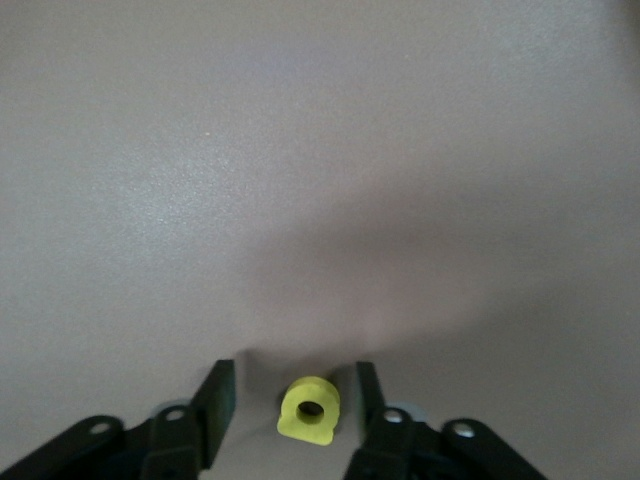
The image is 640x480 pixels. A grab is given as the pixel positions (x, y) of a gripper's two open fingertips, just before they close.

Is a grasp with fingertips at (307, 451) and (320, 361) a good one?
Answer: Yes

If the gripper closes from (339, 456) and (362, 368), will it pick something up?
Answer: No

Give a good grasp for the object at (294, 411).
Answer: [[258, 393], [361, 418]]

